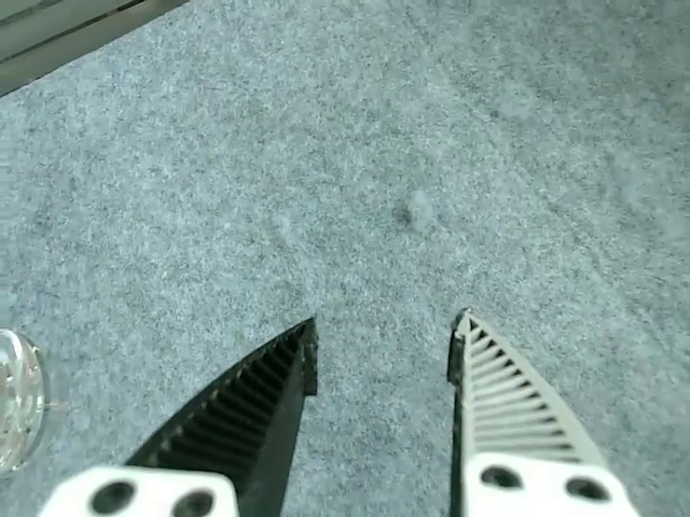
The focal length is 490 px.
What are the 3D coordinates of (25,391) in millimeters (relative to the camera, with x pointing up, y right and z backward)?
(-53, -126, -193)

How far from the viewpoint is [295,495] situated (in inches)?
7.96

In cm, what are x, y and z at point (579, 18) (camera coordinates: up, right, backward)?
(12.8, 12.6, -26.1)

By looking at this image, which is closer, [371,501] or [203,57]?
[371,501]

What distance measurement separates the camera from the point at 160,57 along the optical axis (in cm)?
27.2

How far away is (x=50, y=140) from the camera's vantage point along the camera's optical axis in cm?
26.1

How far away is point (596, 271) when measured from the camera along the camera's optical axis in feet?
0.725

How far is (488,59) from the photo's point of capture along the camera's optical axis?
0.845ft

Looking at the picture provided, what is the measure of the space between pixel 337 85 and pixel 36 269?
17.8cm

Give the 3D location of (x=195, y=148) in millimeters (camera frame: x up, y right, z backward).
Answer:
(58, -77, -254)

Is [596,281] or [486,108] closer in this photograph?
[596,281]

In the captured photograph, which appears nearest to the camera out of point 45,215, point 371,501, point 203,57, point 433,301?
point 371,501

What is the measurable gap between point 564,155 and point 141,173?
212mm

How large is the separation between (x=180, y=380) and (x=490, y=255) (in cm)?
15.2

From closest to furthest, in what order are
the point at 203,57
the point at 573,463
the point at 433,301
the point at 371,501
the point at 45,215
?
1. the point at 573,463
2. the point at 371,501
3. the point at 433,301
4. the point at 45,215
5. the point at 203,57

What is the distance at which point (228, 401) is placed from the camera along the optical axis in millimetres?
98

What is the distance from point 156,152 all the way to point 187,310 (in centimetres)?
8.7

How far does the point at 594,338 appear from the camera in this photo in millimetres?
212

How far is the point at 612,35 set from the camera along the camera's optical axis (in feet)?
0.844

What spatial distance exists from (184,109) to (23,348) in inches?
5.50

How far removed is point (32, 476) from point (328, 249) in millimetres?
163

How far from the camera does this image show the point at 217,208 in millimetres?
243

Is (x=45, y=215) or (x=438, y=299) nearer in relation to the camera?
(x=438, y=299)
